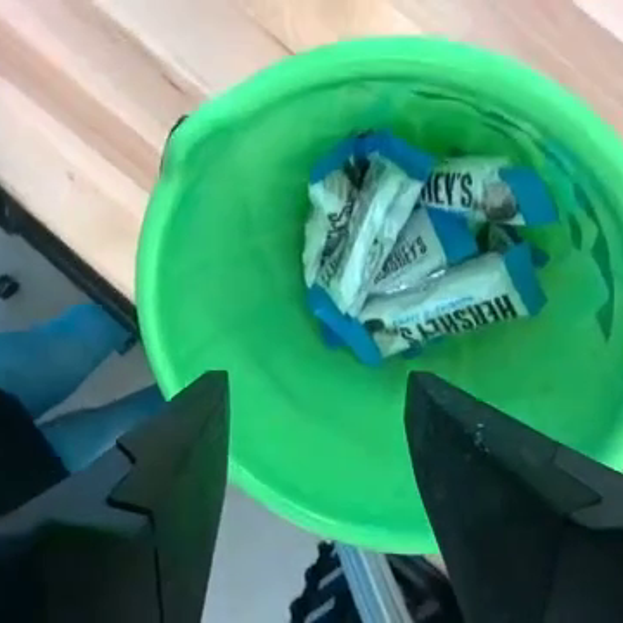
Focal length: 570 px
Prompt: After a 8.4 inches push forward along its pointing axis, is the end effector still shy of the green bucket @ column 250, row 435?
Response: nope

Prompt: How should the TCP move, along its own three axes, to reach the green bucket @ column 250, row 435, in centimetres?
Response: 2 left / 7 down / 10 forward

